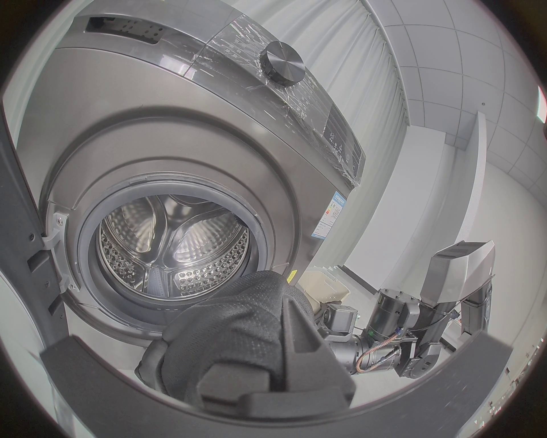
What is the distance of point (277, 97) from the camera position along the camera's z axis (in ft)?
0.474

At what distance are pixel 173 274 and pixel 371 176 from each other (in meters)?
2.010

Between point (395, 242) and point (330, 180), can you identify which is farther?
point (395, 242)

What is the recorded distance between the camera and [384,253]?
1.864 metres

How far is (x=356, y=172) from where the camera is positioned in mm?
298

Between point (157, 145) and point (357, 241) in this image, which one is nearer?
point (157, 145)

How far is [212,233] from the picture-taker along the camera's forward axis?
52.5 centimetres

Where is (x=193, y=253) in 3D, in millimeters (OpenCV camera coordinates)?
(-298, 128, 509)

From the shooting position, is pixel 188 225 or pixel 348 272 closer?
pixel 188 225

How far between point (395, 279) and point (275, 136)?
2.662 m

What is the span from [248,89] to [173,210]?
0.397 m

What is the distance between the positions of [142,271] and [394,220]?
268.2 cm

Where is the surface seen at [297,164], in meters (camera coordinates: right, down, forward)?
(0.037, -0.082, 0.212)

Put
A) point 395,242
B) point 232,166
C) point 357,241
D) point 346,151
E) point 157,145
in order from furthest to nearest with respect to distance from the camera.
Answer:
point 357,241
point 395,242
point 346,151
point 232,166
point 157,145

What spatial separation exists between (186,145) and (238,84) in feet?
0.285

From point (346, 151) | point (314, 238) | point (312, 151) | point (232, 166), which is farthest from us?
point (314, 238)

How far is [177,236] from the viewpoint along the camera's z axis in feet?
1.443

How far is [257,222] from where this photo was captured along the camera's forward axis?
228mm

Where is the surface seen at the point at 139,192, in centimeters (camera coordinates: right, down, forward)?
(-14.3, -2.8, 12.3)

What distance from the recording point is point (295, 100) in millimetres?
157

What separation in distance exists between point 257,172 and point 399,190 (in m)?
2.567

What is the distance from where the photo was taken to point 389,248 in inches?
71.98

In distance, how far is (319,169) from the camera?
0.239 metres
